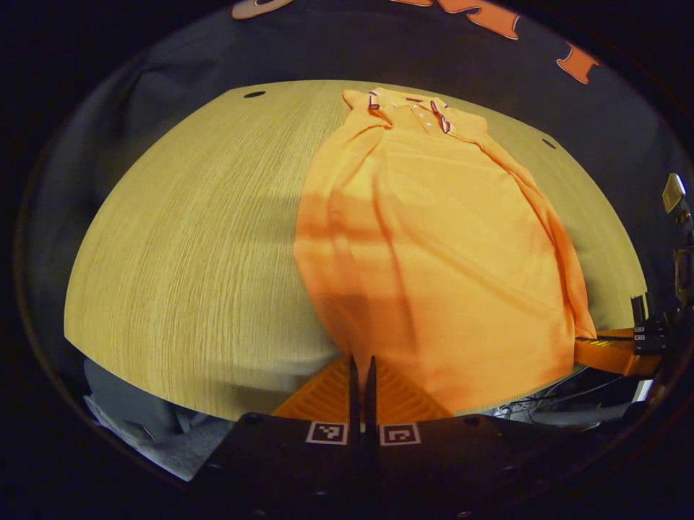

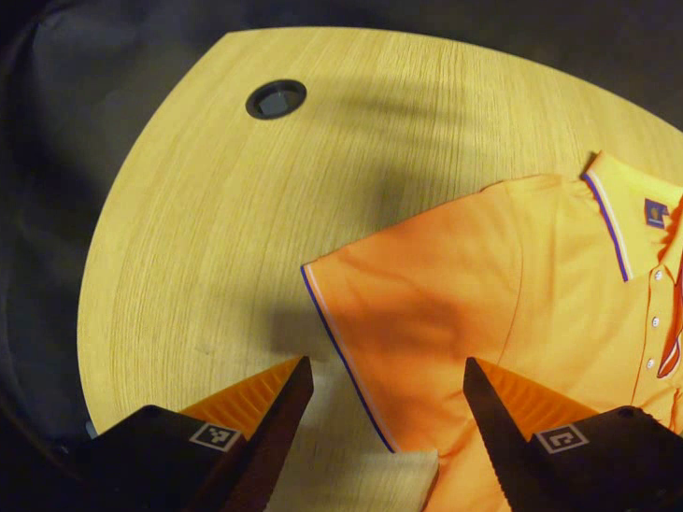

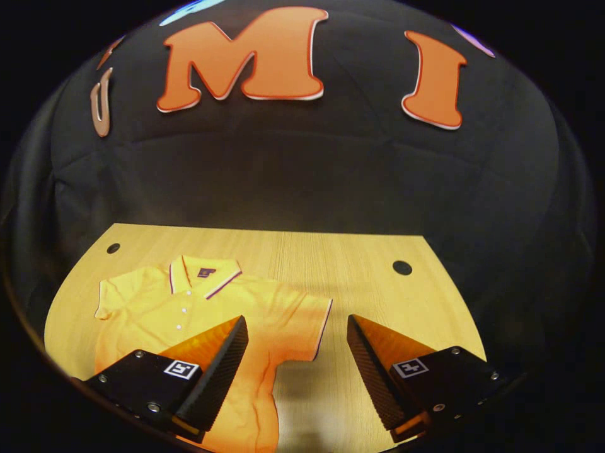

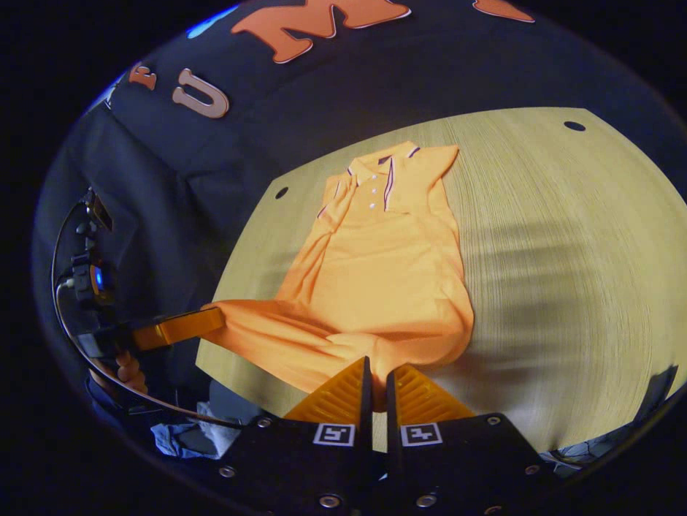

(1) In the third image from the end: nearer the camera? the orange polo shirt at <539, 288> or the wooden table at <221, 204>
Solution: The orange polo shirt.
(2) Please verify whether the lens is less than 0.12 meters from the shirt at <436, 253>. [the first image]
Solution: No.
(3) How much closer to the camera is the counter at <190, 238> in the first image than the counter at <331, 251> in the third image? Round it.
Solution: 0.28 meters.
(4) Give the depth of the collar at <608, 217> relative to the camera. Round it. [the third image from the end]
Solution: 0.17 meters.
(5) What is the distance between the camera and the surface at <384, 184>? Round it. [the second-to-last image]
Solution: 0.42 meters.
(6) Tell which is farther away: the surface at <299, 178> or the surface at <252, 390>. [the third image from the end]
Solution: The surface at <299, 178>.
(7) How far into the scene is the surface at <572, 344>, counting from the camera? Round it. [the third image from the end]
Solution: 0.15 meters.
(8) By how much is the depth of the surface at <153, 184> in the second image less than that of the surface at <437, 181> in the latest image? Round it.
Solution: 0.12 meters.
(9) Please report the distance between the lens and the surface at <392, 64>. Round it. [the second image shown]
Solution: 0.22 meters.
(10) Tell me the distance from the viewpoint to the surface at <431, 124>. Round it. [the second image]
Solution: 0.20 meters.
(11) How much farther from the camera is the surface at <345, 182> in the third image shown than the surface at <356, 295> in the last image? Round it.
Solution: 0.13 meters.
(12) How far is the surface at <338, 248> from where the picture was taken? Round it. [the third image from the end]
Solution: 0.19 meters.
